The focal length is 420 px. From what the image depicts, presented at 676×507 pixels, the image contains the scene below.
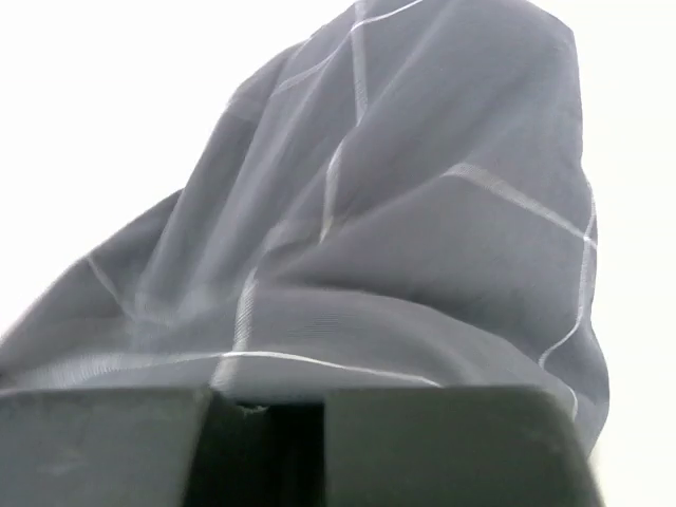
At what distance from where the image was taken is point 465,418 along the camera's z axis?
3.2 centimetres

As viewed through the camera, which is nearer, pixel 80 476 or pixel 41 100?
pixel 80 476

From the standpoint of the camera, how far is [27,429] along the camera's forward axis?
32mm

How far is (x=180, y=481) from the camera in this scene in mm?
37

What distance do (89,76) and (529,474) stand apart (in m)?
0.749

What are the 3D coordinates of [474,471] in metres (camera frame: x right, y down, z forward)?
(0.010, 0.016, 0.030)

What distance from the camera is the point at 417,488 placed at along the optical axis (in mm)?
29

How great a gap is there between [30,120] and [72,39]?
0.131 meters

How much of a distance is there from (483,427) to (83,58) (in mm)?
751

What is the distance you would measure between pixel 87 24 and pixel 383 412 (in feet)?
2.473

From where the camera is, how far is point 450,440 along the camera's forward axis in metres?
0.031

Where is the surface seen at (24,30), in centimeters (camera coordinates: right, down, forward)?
(-42.8, -30.6, 56.6)

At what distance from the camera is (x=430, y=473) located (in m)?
0.030

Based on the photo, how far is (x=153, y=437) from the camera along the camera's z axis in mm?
34

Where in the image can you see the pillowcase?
(424, 232)

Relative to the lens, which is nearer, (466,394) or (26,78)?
(466,394)

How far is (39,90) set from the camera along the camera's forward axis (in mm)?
592
